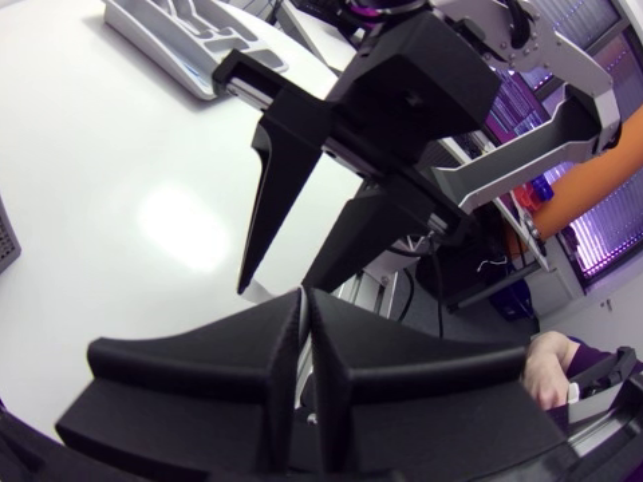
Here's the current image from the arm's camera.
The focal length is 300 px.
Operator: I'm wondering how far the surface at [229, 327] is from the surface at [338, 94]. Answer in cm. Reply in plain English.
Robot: The vector from the surface at [338, 94] to the surface at [229, 327] has a length of 11.9 centimeters.
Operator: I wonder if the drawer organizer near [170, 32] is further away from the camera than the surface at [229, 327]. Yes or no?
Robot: yes
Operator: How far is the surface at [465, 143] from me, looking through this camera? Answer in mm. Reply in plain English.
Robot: The surface at [465, 143] sits 1407 millimeters from the camera.
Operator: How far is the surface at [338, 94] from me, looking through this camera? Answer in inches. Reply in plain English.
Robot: The camera is separated from the surface at [338, 94] by 5.3 inches.
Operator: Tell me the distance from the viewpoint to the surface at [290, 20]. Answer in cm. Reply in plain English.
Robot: The surface at [290, 20] sits 99.5 centimeters from the camera.
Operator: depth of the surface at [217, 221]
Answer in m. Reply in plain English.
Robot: From where the picture was taken, the surface at [217, 221] is about 0.341 meters away.
